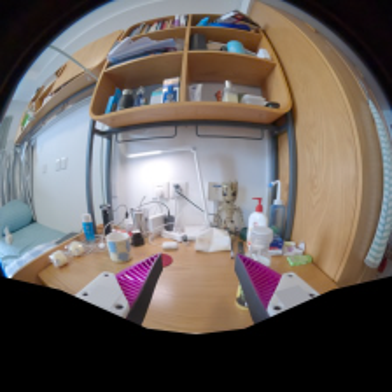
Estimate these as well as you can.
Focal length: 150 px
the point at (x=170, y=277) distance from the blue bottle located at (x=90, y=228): 0.43 meters
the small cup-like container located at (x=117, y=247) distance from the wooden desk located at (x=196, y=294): 0.29 meters
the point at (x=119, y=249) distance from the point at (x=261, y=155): 0.75 meters
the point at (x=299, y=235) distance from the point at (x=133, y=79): 1.06 meters
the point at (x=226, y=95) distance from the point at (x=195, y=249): 0.68 meters
